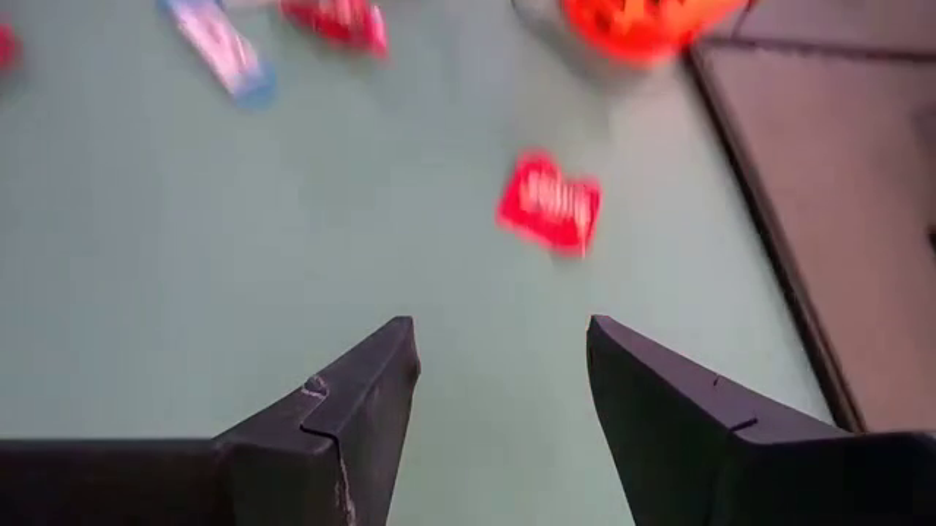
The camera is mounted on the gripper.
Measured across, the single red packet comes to 3.3 inches.
